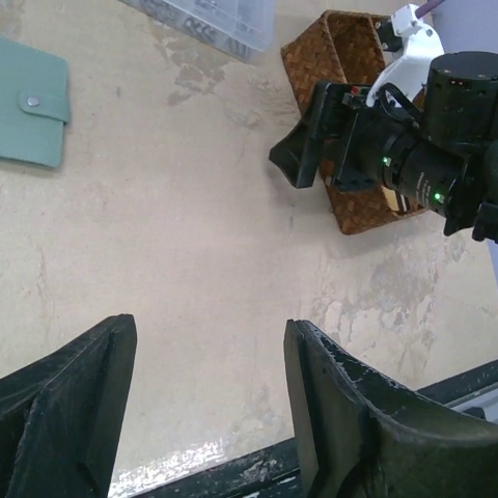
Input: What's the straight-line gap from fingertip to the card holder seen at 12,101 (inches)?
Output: Roughly 12.5 in.
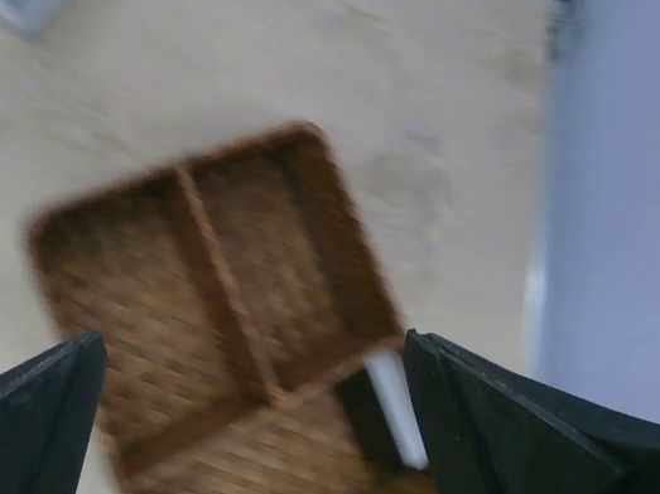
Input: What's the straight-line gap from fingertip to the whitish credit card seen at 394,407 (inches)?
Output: Roughly 9.7 in.
